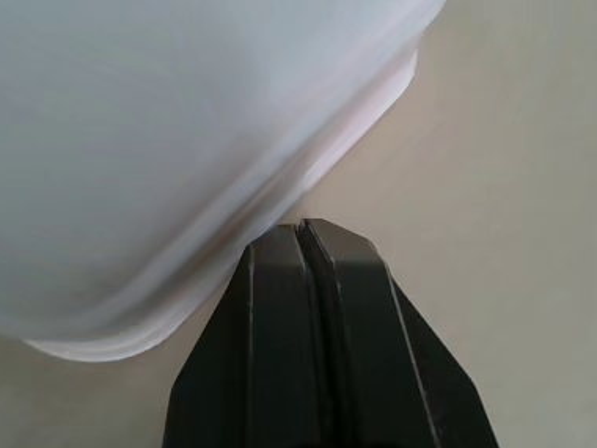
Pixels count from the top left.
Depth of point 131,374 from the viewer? 86 millimeters
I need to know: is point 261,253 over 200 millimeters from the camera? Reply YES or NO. NO
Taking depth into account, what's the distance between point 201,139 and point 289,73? 17 millimeters
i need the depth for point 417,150 105 millimeters
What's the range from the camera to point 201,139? 87 millimeters
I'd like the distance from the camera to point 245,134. 89 millimeters
